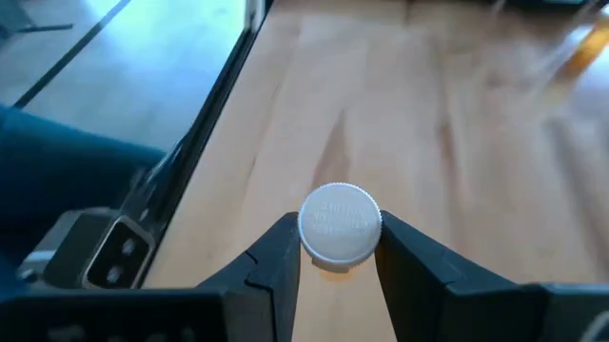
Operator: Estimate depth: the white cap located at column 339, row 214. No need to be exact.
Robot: ~10 cm.
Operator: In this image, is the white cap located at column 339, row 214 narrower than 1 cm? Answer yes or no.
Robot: No.
